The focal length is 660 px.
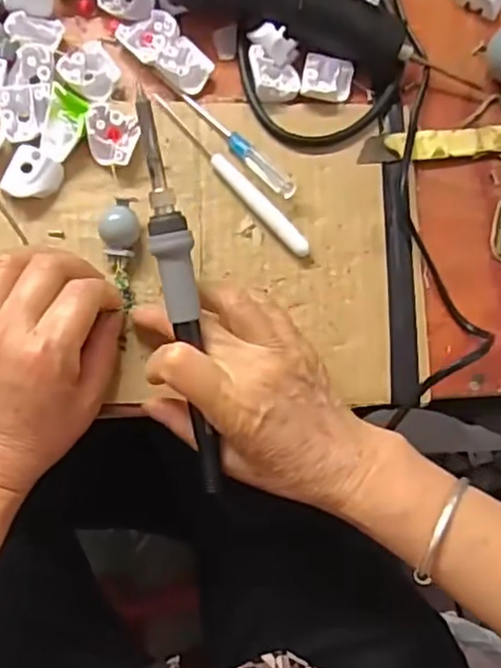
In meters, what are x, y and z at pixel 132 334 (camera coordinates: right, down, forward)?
(-0.071, 0.000, 0.392)

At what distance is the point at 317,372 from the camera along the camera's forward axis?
366 mm

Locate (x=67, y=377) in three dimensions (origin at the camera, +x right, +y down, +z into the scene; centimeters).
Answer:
(-9.2, 2.2, 32.8)

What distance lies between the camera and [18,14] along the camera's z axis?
1.366 ft

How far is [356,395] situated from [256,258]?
0.336ft

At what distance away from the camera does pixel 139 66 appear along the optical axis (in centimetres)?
43.9

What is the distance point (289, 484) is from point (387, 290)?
0.455ft

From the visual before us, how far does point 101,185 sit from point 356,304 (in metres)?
0.174

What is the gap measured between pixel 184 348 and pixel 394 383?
14.2 cm

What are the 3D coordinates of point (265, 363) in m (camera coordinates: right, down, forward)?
(0.007, 0.016, 0.344)

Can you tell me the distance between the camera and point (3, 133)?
399 mm

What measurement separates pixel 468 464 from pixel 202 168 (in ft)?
2.230

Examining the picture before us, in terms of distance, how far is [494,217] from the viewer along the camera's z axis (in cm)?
43.5

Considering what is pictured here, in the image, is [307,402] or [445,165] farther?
[445,165]

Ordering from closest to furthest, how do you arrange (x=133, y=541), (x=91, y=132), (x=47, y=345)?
1. (x=47, y=345)
2. (x=91, y=132)
3. (x=133, y=541)

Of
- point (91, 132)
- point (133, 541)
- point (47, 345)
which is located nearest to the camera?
point (47, 345)

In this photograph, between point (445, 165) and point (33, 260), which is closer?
point (33, 260)

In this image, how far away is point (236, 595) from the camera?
0.462 m

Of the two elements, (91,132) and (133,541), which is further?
(133,541)

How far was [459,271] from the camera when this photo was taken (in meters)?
0.426

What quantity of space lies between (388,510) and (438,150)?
0.233m

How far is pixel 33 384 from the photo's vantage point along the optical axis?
1.062ft

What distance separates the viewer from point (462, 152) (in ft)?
1.449
